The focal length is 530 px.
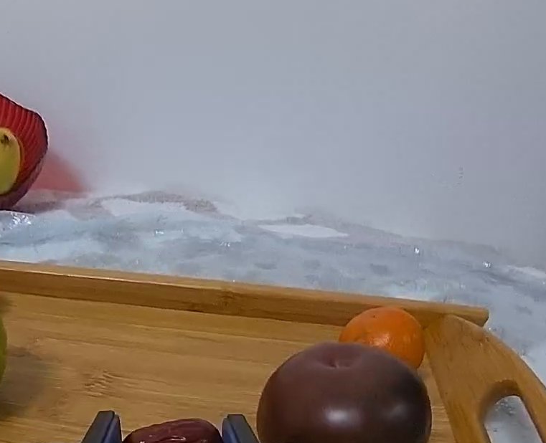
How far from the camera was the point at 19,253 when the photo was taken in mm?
386

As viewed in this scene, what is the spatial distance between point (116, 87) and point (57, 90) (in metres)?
0.080

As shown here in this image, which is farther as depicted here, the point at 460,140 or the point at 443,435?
the point at 460,140

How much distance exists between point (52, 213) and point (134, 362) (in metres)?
0.321

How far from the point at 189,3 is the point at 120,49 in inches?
3.95

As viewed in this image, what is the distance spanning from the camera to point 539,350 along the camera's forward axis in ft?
1.068

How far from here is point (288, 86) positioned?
607mm

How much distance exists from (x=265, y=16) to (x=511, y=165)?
13.35 inches

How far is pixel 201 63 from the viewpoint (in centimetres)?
60.5

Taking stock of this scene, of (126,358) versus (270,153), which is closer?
(126,358)

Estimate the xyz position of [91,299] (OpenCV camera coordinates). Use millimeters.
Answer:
(-107, 45, 302)

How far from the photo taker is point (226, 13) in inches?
23.06

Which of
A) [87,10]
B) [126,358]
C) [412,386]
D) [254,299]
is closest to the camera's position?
[412,386]

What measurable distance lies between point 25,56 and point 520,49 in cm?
60.6

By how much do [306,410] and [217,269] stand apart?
0.748ft

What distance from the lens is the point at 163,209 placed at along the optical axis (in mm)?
572

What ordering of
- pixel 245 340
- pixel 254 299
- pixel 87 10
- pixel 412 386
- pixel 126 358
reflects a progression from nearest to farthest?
1. pixel 412 386
2. pixel 126 358
3. pixel 245 340
4. pixel 254 299
5. pixel 87 10

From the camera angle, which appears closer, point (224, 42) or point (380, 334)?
point (380, 334)

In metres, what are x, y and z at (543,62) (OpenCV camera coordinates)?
(0.332, -0.198, 0.569)

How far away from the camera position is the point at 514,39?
0.566 meters

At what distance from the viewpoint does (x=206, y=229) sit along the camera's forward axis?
49.0cm

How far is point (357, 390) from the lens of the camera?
17.6 cm

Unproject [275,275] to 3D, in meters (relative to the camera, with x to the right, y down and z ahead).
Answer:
(0.002, 0.040, 0.397)
